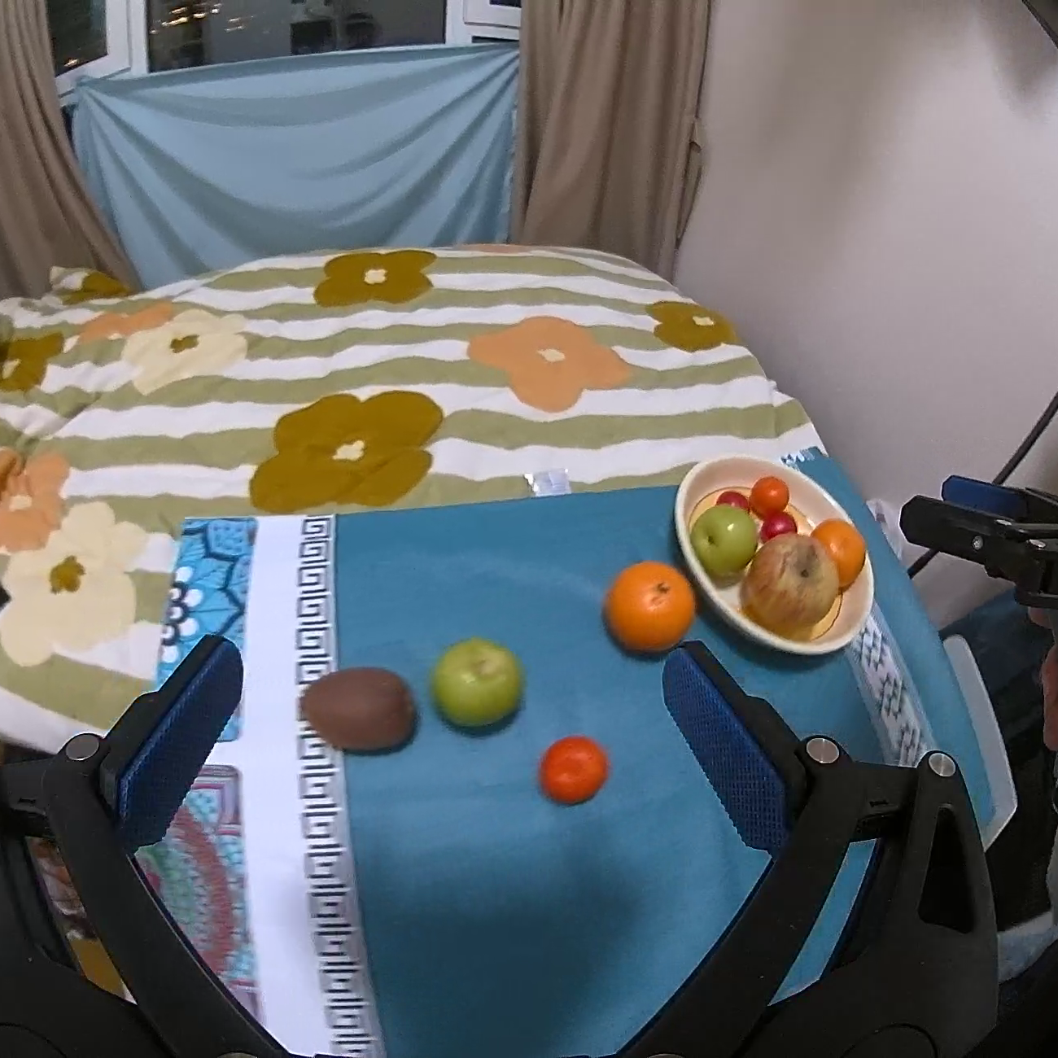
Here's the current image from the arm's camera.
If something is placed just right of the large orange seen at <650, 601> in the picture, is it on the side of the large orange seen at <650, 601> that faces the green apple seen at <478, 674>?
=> no
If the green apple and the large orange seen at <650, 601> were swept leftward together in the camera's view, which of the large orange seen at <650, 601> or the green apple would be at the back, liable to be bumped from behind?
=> the large orange
